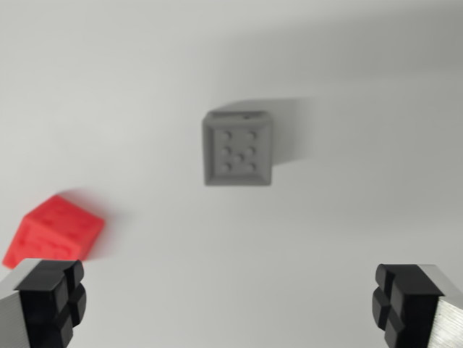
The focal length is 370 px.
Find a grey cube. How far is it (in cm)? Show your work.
Position in the image: (236, 138)
Endpoints: (203, 148), (270, 148)
Span in pixels = 270 - 203 = 67 px
Real span ≈ 5.3 cm
Depth = focal length · real span / span in pixels = 370 · 5.3 / 67 = 29.3 cm
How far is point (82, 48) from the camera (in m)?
0.318
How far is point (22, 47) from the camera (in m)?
0.318
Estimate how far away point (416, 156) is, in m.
0.342
